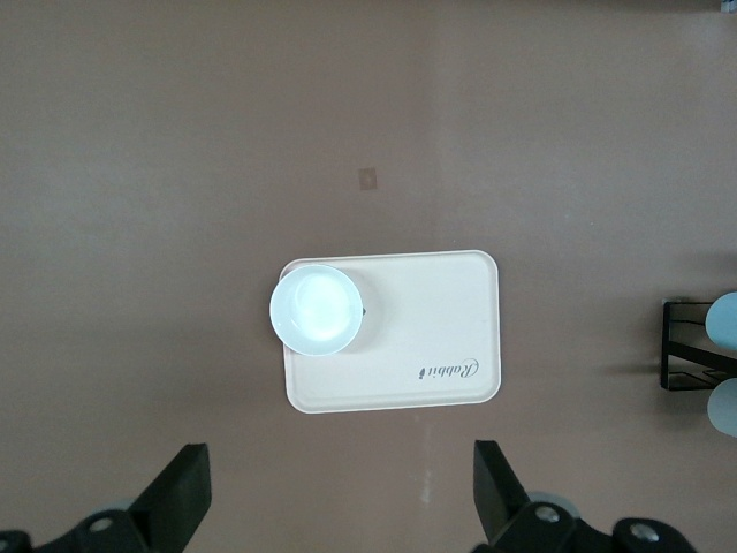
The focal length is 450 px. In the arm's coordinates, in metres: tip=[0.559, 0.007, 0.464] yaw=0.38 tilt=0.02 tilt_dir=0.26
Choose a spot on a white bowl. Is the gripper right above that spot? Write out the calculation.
White bowl: at (316, 310)
Where the gripper would land: (358, 301)
Offset right in the image ≈ -0.058 m
Offset up in the image ≈ -0.017 m
Image right, in the arm's axes = (cos(yaw), sin(yaw)) = (cos(0.38), sin(0.38)) = (0.929, 0.371)
Image up, in the arm's axes = (-sin(yaw), cos(yaw)) = (-0.371, 0.929)
Move = offset right × image right + offset up × image up = -0.058 × (0.929, 0.371) + (-0.017) × (-0.371, 0.929) = (-0.048, -0.037) m
Goal = tip + move = (0.559, 0.007) + (-0.048, -0.037) = (0.511, -0.030) m
Length of the move = √((-0.048)² + (-0.037)²) = 0.061 m
Lined up (within 0.02 m)? 0.061 ≥ 0.02, so no
